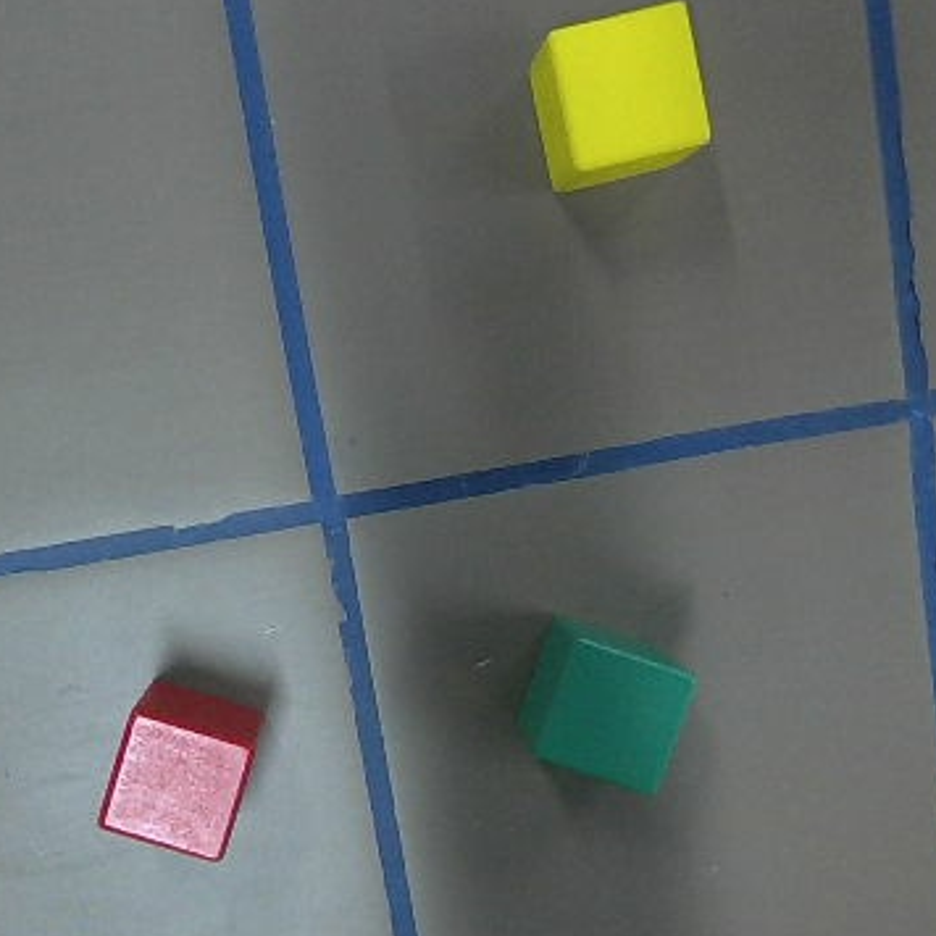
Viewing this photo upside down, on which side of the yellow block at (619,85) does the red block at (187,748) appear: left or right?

right

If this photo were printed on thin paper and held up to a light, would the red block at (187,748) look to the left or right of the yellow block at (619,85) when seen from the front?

left

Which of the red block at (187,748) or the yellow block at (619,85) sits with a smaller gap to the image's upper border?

the yellow block

